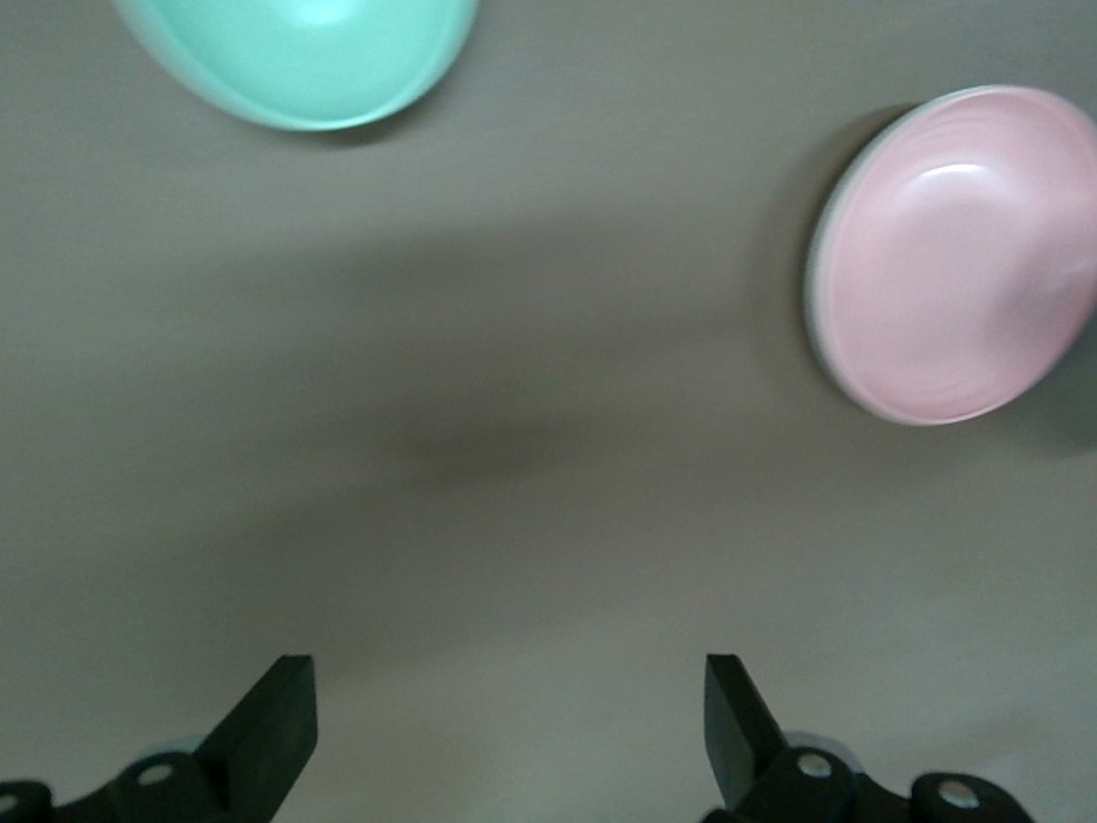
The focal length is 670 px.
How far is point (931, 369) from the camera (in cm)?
43.6
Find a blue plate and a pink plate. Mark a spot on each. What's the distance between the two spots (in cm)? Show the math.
Blue plate: pixel (287, 64), depth ≈ 30.5 cm
Pink plate: pixel (953, 258), depth ≈ 41.2 cm
Offset in the image plane ≈ 37.9 cm
Depth offset = 41.2 - 30.5 = 10.7 cm
Total distance = sqrt(offset in the image plane^2 + depth offset^2) = sqrt(37.9^2 + 10.7^2) = 39.4 cm
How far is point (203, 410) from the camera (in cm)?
36.2
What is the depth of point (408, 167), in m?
0.34
